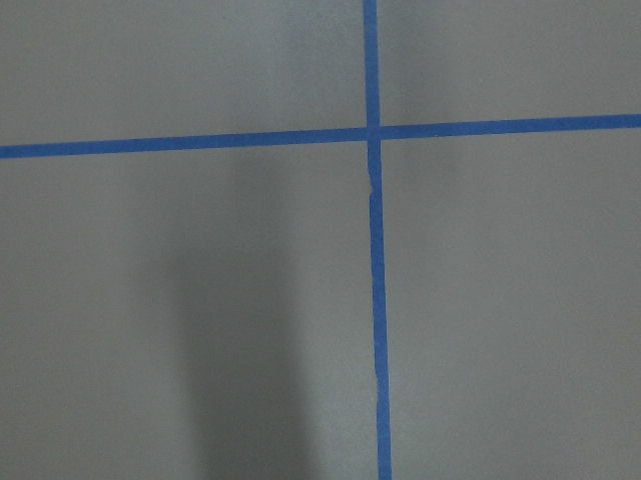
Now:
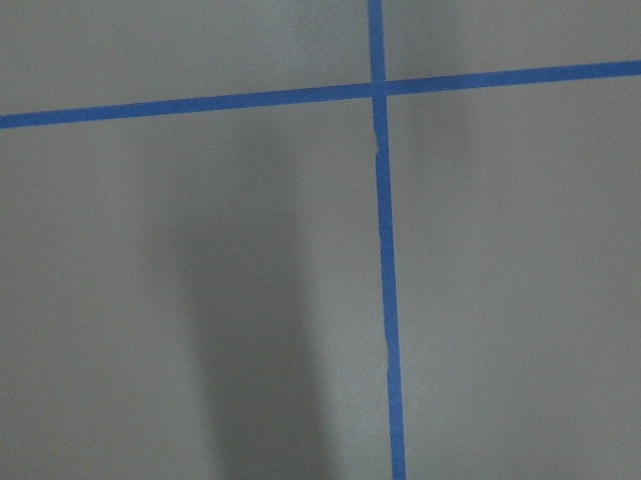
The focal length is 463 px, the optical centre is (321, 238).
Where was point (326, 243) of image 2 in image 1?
[319, 278]
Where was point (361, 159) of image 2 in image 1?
[355, 199]
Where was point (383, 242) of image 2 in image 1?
[374, 279]
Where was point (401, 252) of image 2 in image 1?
[391, 289]
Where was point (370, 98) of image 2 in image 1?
[364, 141]
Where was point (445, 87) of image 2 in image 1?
[436, 134]
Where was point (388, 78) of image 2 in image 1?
[382, 124]
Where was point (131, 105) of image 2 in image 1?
[134, 140]
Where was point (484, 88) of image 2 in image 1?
[472, 136]
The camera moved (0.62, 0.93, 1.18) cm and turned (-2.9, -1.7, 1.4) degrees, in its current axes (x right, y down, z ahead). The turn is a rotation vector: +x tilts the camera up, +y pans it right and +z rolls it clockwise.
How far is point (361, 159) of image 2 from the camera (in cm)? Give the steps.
Same point in image 1: (355, 199)
Lens distortion: small
Corrected for the turn = (355, 199) rotated by (2.9, 1.7, -1.4) degrees = (368, 174)
Disparity in y = 174 - 159 = 15 px
Pixels from centre = 174 - 238 = -64 px
Depth = (focal length × move down - pixels from centre × move ahead) / disparity = (463 × 0.93 - (-64) × 1.18) / 15 = (430.59 - (-75.52)) / 15 = 506.11 / 15 = 33.7 cm
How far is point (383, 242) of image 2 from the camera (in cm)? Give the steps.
Same point in image 1: (374, 279)
Lens distortion: small
Corrected for the turn = (374, 279) rotated by (2.9, 1.7, -1.4) degrees = (388, 254)
Disparity in y = 254 - 242 = 12 px
Pixels from centre = 254 - 238 = 16 px
Depth = (focal length × move down - pixels from centre × move ahead) / disparity = (463 × 0.93 - 16 × 1.18) / 12 = (430.59 - 18.88) / 12 = 411.71 / 12 = 34.3 cm
